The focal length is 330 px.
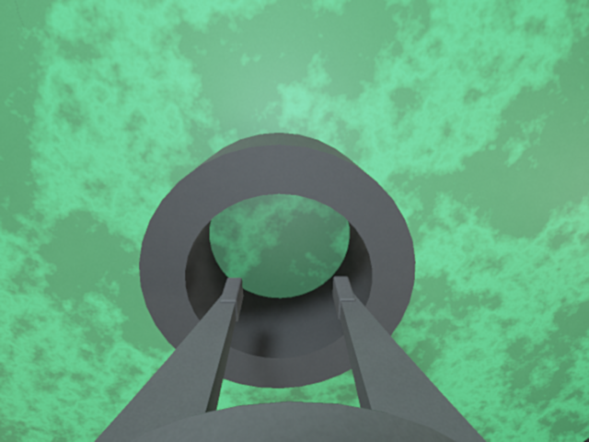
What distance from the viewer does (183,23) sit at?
0.141 metres

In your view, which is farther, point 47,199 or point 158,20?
point 47,199

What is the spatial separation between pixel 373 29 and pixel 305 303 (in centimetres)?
13.9

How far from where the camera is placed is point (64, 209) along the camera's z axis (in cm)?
16.7

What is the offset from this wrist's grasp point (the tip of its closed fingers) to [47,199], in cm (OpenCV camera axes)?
(-12.3, -3.8, 2.9)

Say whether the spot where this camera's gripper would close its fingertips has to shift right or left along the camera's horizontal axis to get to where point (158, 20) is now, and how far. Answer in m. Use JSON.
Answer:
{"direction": "left", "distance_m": 0.056}

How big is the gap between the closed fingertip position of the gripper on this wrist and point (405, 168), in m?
0.086

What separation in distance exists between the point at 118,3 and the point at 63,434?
26.4cm

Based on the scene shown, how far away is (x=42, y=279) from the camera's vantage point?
0.181 meters

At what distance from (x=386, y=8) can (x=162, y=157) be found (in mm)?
123

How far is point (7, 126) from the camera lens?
0.153 metres

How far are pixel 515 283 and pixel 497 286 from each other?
0.011 meters

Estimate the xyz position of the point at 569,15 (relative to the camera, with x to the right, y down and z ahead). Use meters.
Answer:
(0.123, -0.092, 0.146)

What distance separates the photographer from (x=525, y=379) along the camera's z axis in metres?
0.220

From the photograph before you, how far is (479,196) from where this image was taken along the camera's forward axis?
0.174 m

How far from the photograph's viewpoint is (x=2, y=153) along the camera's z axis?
157 millimetres

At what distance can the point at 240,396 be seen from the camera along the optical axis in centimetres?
21.6

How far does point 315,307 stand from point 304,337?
0.85 inches

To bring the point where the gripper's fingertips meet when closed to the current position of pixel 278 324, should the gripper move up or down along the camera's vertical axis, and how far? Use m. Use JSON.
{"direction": "down", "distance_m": 0.026}

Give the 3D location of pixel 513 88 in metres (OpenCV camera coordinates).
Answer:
(0.105, -0.063, 0.156)

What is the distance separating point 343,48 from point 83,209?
5.95 inches

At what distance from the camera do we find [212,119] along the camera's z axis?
0.509 ft

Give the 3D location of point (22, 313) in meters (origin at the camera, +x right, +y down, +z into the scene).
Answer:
(-0.157, 0.053, 0.188)

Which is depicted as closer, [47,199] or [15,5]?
[15,5]
